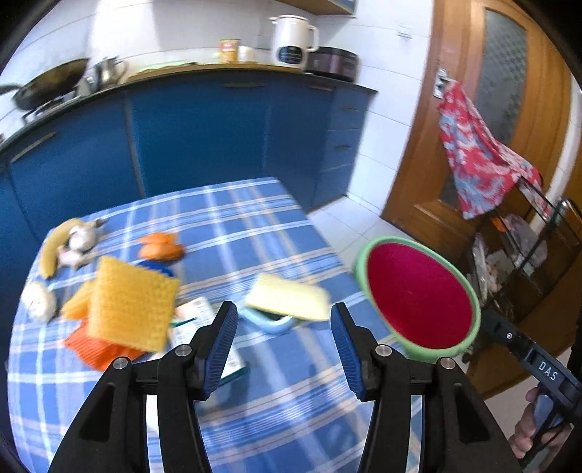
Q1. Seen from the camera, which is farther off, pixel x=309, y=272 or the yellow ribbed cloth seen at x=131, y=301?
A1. pixel x=309, y=272

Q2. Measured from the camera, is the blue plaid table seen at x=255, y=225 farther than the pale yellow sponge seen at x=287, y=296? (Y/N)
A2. Y

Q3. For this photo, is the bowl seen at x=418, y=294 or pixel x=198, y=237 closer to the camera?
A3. pixel x=198, y=237

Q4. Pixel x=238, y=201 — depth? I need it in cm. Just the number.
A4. 39.2

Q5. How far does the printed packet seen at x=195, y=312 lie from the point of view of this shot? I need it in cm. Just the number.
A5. 20.6

